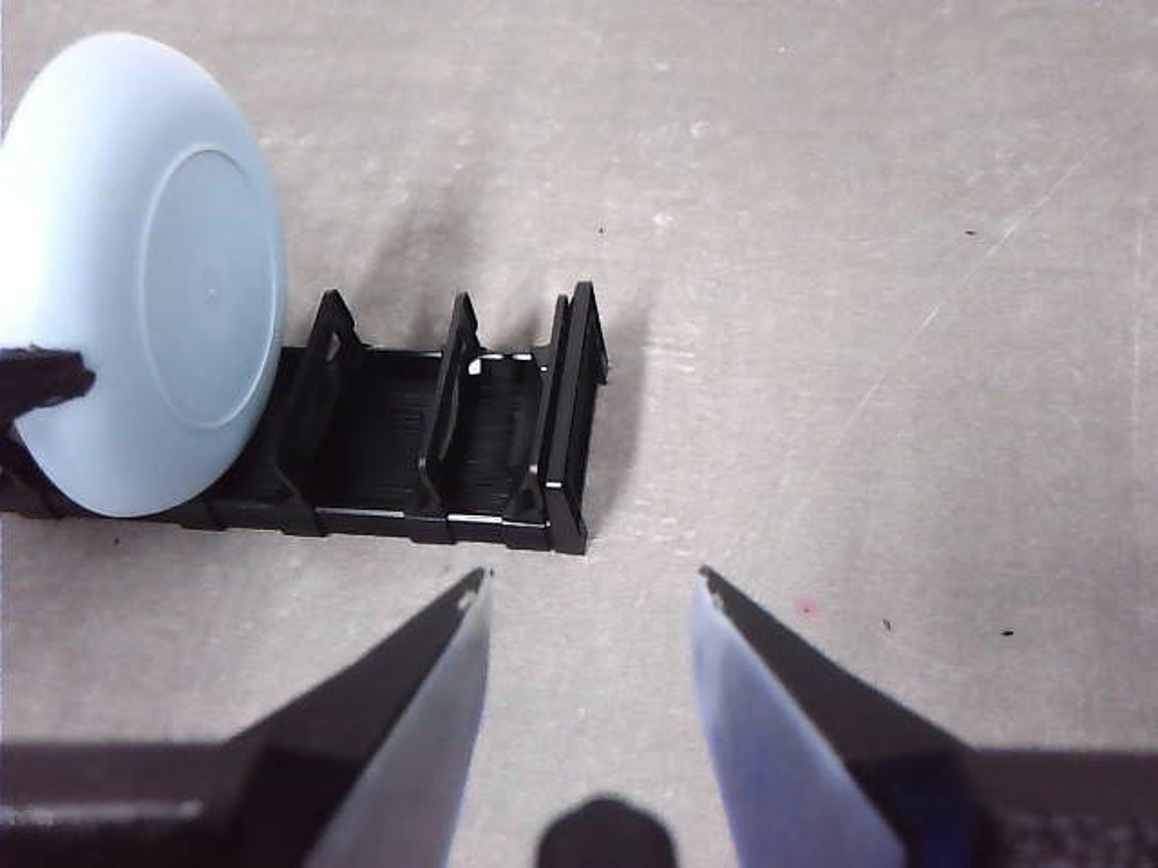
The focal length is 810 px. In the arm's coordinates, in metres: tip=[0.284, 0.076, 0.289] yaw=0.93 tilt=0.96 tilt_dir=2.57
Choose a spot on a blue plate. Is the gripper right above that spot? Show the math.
Blue plate: pixel (154, 369)
Spot straight below the gripper: (649, 854)
Error right in the image ≈ -0.181 m
Error up in the image ≈ 0.151 m
Image right, in the arm's axes = (cos(yaw), sin(yaw)) = (cos(0.93), sin(0.93)) = (0.598, 0.802)
Image up, in the arm's axes = (-sin(yaw), cos(yaw)) = (-0.802, 0.598)
Move = error right × image right + error up × image up = -0.181 × (0.598, 0.802) + 0.151 × (-0.802, 0.598) = (-0.229, -0.055) m
New position = tip + move = (0.284, 0.076) + (-0.229, -0.055) = (0.055, 0.021) m
Distance to move = √((-0.229)² + (-0.055)²) = 0.236 m
Lined up (within 0.02 m)? 0.236 ≥ 0.02, so no
